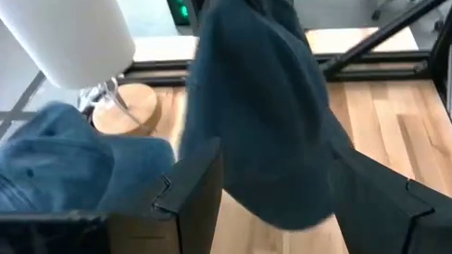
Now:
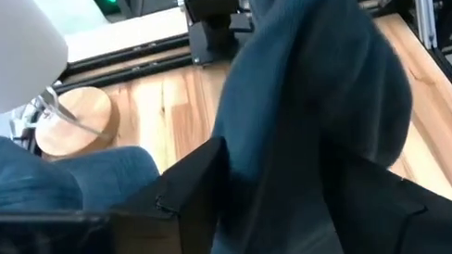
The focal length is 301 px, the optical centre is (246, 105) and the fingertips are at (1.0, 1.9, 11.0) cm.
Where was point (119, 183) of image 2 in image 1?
[144, 163]
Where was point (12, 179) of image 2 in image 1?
[71, 138]
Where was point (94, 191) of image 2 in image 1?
[124, 164]
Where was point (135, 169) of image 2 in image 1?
[159, 156]
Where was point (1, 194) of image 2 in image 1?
[61, 146]
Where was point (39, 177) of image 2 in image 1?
[89, 141]
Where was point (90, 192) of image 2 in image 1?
[121, 163]
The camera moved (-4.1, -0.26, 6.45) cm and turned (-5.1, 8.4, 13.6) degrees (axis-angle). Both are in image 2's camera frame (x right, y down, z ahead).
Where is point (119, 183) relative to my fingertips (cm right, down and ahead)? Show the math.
Same point in image 1: (144, 163)
Lens distortion: small
Without the rotation = (144, 163) rotated by (5.1, -8.4, -13.6) degrees = (109, 167)
Shift in y = 167 − 183 = -16 px
Pixels from centre = 167 − 105 = 62 px
Depth = (focal length × move down − pixels from centre × move ahead) ÷ shift = (301 × (-0.26) − 62 × 6.45) ÷ (-16) = (-78.26 − 399.9) ÷ (-16) = -478.16 ÷ (-16) = 29.9 cm
Right of the camera = (x − centre x) × depth ÷ focal length = (119 − 246) × 29.9 ÷ 301 = -12.6 cm
Down from the camera = (y − centre y) × depth ÷ focal length = (183 − 105) × 29.9 ÷ 301 = 7.7 cm
From the fingertips = (right, down, depth) − fingertips = (-12.6, 7.7, 29.9) − (1.0, 1.9, 11.0) = (-13.6, 5.8, 18.9) cm
Between the fingers? no
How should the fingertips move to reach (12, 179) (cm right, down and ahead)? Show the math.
Same point in image 1: (71, 138)
Lens distortion: small
Without the rotation = (71, 138) rotated by (5.1, -8.4, -13.6) degrees = (20, 162)
Shift in y = 162 − 179 = -17 px
Pixels from centre = 162 − 105 = 57 px
Depth = (focal length × move down − pixels from centre × move ahead) ÷ shift = (301 × (-0.26) − 57 × 6.45) ÷ (-17) = (-78.26 − 367.65) ÷ (-17) = -445.91 ÷ (-17) = 26.2 cm
Right of the camera ≈ -20.7 cm
Down from the camera ≈ 6.5 cm
From the fingertips = (right, down, depth) − fingertips = (-20.7, 6.5, 26.2) − (1.0, 1.9, 11.0) = (-21.7, 4.6, 15.2) cm
Between the fingers? no
